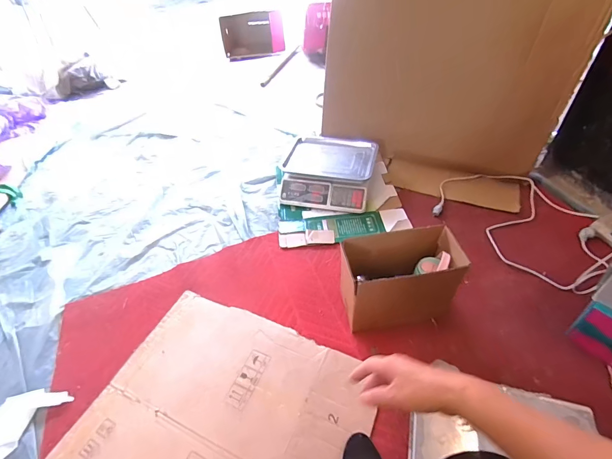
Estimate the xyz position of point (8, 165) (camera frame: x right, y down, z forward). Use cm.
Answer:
(-141.3, -30.6, 159.7)

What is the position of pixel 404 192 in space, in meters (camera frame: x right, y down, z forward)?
(0.382, -0.145, 1.306)

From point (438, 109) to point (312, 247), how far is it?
791 millimetres

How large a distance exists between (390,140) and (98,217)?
4.177ft

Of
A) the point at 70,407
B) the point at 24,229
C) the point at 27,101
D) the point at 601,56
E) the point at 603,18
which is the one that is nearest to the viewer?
the point at 70,407

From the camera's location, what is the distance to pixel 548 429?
299mm

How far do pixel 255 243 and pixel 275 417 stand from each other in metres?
0.561

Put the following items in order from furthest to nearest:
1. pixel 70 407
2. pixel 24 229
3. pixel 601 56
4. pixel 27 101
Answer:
pixel 27 101
pixel 24 229
pixel 601 56
pixel 70 407

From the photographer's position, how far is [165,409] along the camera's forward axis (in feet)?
2.617

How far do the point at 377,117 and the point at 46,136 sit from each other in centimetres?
178.9

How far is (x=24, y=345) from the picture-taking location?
0.955 m

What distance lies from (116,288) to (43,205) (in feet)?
2.163

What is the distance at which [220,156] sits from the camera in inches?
62.55

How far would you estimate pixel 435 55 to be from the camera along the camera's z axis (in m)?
1.304

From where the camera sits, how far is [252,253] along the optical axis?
45.03 inches

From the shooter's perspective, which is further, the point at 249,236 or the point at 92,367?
the point at 249,236

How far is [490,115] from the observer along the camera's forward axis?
1.255 meters

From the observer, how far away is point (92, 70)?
2.194m

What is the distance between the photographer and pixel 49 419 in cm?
80.3

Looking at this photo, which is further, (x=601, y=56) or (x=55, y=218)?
(x=55, y=218)

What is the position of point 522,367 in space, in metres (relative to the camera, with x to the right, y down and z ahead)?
(0.542, 0.344, 0.841)

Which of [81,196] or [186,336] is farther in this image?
[81,196]

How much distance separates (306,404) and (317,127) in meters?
1.280
